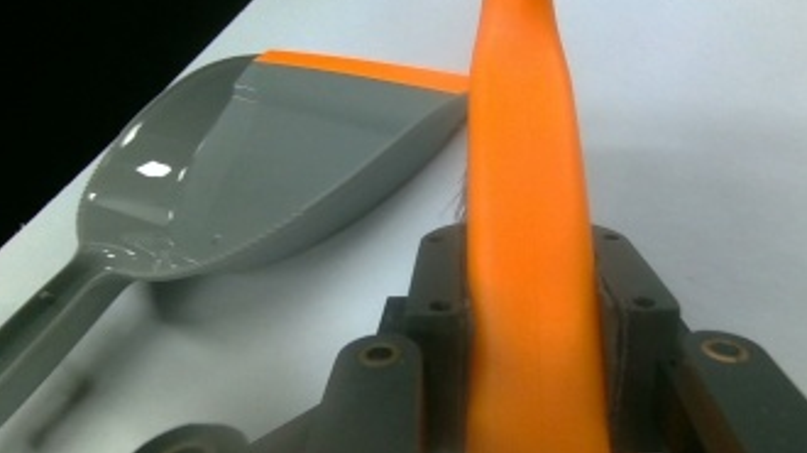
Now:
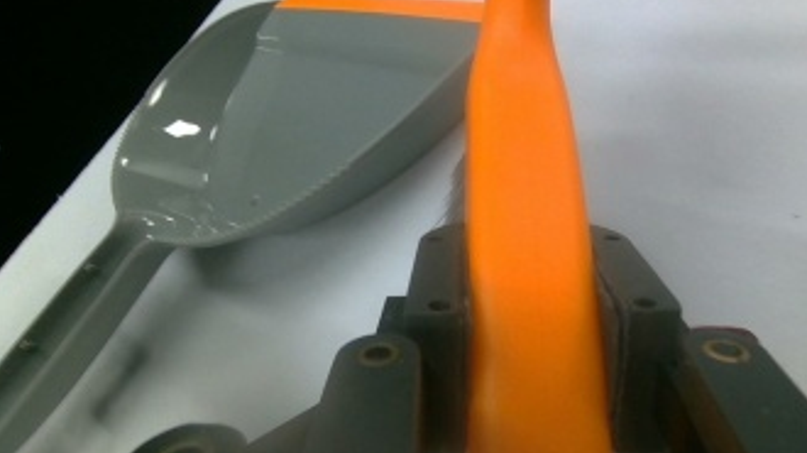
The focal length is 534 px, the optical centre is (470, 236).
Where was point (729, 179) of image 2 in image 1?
[639, 243]
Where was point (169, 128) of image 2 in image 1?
[140, 167]
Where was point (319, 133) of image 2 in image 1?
[283, 180]
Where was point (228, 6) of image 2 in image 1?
[210, 56]
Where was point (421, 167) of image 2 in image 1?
[374, 217]
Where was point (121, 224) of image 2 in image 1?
[81, 255]
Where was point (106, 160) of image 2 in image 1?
[74, 194]
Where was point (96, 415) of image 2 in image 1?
[33, 444]
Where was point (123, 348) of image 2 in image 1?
[70, 378]
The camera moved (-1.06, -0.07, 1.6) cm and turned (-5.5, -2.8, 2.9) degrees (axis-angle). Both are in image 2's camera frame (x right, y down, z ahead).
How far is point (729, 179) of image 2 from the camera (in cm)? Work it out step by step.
Same point in image 1: (639, 243)
Lens distortion: small
With the camera's turn undone = (639, 243) rotated by (5.5, 2.8, -2.9) degrees = (668, 182)
Disparity in x = 668 − 729 = -61 px
Pixels from centre = 668 − 470 = 198 px
Depth = (focal length × move right − pixels from centre × move ahead) / disparity = (534 × (-1.06) − 198 × 1.6) / (-61) = (-566.04 − 316.8) / (-61) = -882.84 / (-61) = 14.5 cm
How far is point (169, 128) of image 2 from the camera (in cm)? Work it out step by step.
Same point in image 1: (140, 167)
Lens distortion: small
With the camera's turn undone = (140, 167) rotated by (5.5, 2.8, -2.9) degrees = (166, 133)
Disparity in y = 133 − 128 = 5 px, too small to triangulate
Estimated depth ≈ 25.6 cm
